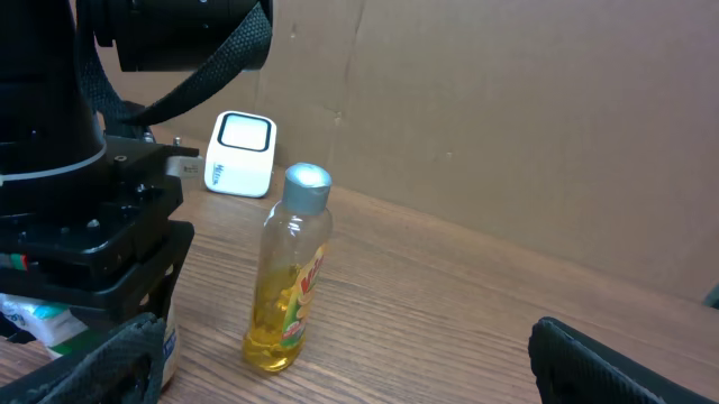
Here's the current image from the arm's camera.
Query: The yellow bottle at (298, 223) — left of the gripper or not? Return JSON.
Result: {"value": true}
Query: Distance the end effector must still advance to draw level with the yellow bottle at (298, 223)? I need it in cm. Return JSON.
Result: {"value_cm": 14}
